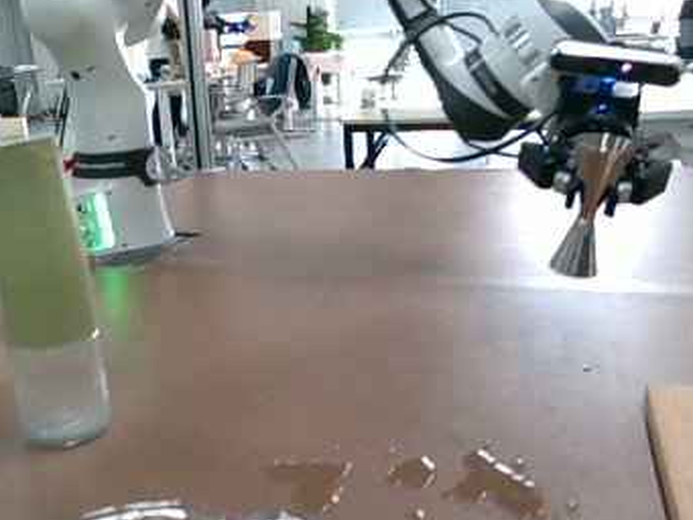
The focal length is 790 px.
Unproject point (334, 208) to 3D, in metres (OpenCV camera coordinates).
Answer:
(-0.024, -0.089, 1.394)

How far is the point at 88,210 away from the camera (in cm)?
109.2

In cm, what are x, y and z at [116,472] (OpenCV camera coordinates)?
(-16.7, 15.5, 55.2)

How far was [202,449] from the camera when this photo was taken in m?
0.581

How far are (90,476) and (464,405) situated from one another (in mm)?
301

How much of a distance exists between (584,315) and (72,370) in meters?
0.522

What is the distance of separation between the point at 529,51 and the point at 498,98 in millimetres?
56

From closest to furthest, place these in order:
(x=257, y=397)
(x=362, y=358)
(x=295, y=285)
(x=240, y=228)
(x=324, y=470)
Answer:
(x=324, y=470) < (x=257, y=397) < (x=362, y=358) < (x=295, y=285) < (x=240, y=228)

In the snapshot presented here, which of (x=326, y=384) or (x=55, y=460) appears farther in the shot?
(x=326, y=384)

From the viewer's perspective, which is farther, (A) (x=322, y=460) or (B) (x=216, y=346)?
(B) (x=216, y=346)

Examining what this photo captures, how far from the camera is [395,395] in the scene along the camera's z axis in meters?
0.670

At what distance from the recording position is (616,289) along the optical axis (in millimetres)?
915

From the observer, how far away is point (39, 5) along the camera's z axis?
93.3 cm

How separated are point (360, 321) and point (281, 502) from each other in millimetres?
347

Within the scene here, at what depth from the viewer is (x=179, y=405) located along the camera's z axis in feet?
2.147

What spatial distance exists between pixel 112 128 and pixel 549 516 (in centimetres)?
80.4

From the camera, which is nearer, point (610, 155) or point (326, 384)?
point (326, 384)

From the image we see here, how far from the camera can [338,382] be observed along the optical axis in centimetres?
69.5

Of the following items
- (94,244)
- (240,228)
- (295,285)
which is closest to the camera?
(295,285)

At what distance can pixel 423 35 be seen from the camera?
0.907 m

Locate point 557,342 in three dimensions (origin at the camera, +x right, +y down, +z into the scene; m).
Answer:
(0.201, 0.080, 0.773)

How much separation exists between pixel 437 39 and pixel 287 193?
674 mm

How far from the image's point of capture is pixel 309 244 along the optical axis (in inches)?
45.34
